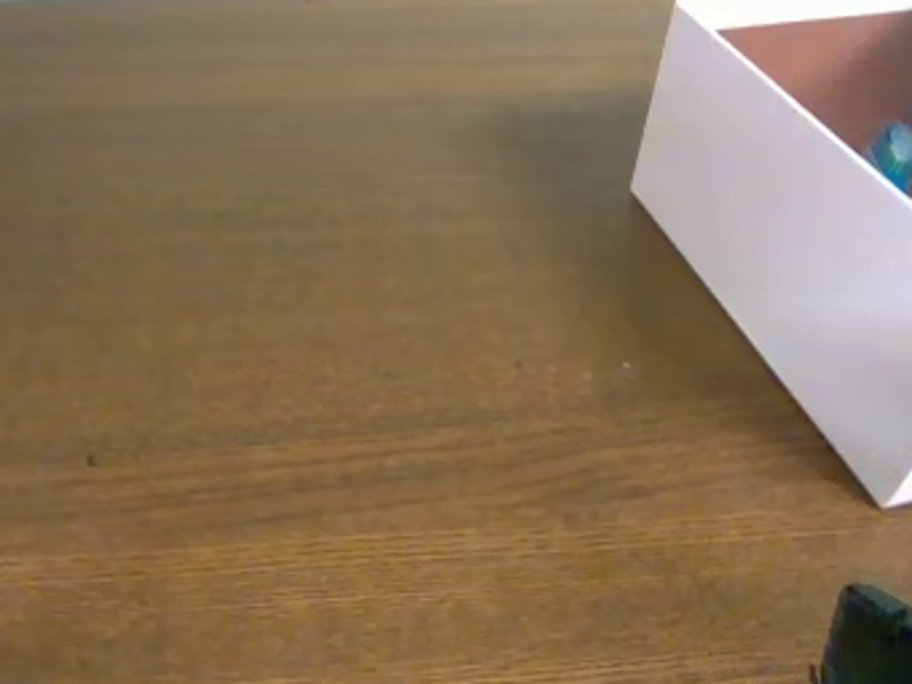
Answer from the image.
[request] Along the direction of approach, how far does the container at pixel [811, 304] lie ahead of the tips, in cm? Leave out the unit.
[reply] 20.4
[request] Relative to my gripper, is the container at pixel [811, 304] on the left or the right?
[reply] right
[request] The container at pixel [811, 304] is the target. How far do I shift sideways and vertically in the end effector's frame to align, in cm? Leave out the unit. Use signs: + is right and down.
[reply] (14.0, 5.3)
